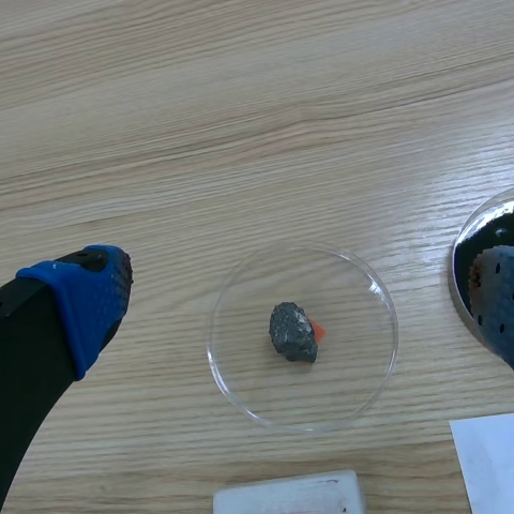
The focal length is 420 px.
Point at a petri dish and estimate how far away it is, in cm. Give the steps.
Position in the image: (297, 396)
Edge pixels: (210, 332), (398, 340)
Apparent size = sqrt((398 - 210)^2 + (340 - 332)^2) = 188 px
True size ≈ 9.3 cm
Distance = focal length * true size / apparent size = 420 * 9.3 / 188 = 20.8 cm
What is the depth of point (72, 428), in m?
0.21
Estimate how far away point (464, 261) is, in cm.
20.3
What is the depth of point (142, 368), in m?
0.22
